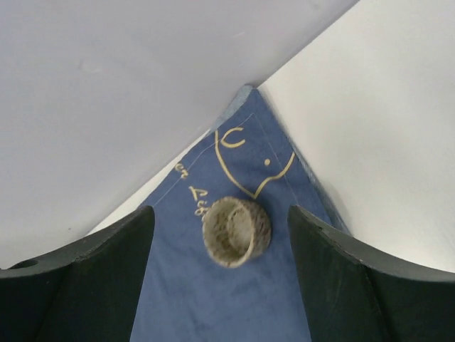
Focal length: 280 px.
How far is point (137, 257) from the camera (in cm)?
12.1
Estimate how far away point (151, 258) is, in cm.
44.0
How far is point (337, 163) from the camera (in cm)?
26.1
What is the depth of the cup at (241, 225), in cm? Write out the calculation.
Physical size ≈ 7.8 cm
Edge pixels: (204, 244), (266, 213)
Size in pixels = √((266 - 204)² + (244 - 213)²) = 69 px
Depth = focal length × physical size / size in pixels = 280 × 7.8 / 69 = 31.7 cm
